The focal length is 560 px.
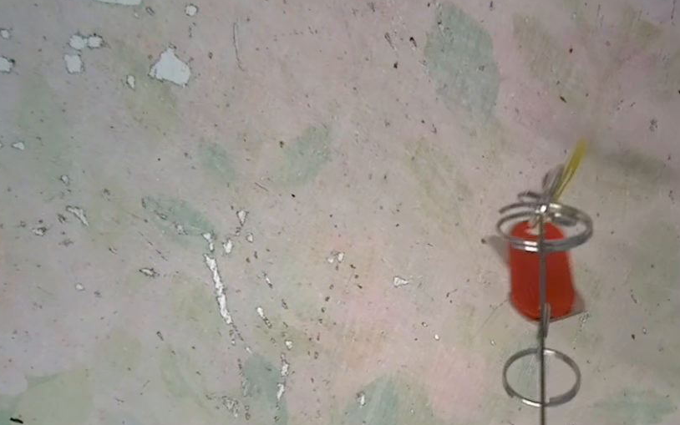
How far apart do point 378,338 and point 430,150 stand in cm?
9.0

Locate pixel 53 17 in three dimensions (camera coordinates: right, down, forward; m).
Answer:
(-0.110, -0.072, 0.306)

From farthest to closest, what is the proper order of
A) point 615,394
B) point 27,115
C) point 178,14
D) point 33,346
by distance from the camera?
point 33,346
point 27,115
point 178,14
point 615,394

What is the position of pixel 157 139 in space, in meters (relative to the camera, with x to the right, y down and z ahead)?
(-0.074, -0.027, 0.302)

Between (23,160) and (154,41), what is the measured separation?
0.269 ft

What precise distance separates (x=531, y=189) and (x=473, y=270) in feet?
0.15

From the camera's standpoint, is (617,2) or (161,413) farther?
(161,413)

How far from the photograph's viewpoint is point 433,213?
267 mm

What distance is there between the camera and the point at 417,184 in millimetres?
267

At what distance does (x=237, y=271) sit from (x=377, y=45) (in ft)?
0.39

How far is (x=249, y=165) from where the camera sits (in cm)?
29.0

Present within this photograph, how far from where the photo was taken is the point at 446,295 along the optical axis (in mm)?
271

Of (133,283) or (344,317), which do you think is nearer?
(344,317)

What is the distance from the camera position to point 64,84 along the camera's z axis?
0.31m

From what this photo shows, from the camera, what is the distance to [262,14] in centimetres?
27.7

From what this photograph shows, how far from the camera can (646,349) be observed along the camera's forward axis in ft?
0.80

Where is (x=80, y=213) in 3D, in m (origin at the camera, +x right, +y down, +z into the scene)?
(-0.111, 0.004, 0.319)

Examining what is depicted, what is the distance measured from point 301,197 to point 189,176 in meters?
0.05

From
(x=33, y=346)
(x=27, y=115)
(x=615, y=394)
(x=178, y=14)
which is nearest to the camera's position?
(x=615, y=394)

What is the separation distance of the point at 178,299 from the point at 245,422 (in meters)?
0.07

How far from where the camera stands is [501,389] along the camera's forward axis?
269mm

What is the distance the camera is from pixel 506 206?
0.839 ft

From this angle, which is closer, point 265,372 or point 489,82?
point 489,82
